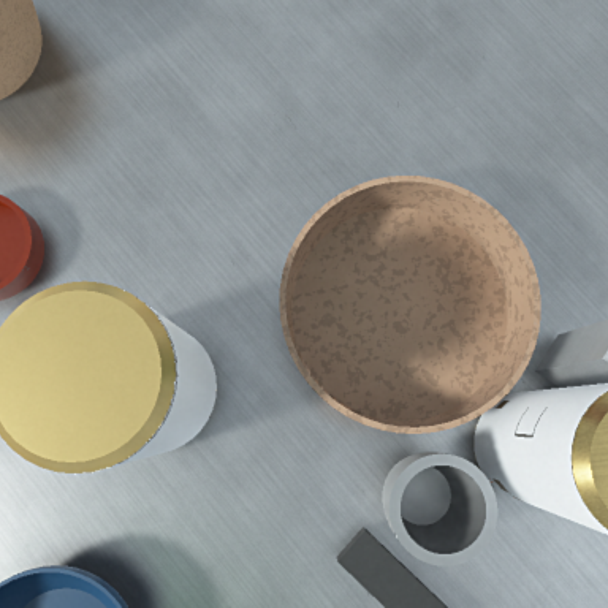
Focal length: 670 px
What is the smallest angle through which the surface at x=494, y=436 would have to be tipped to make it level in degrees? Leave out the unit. 90
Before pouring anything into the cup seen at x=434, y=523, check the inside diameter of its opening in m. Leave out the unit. 0.036
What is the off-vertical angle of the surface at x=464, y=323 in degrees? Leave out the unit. 90
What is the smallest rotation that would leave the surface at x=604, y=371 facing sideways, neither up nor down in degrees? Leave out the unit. 0
